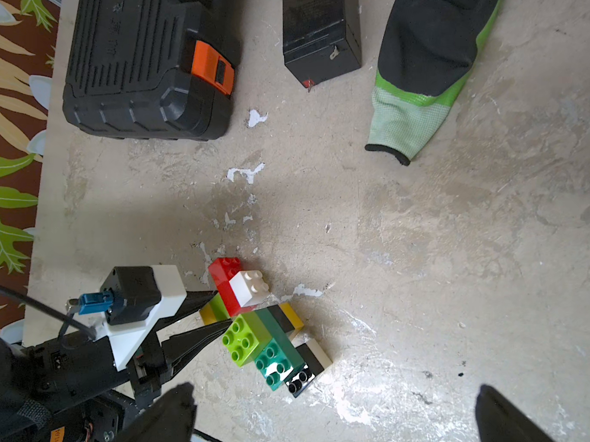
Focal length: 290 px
The left-right offset of the white block @ [251, 289] with respect to the end effector is 8.6 cm to the left.
The axial distance from the jaws to the white block @ [251, 289] is 19.6 cm.
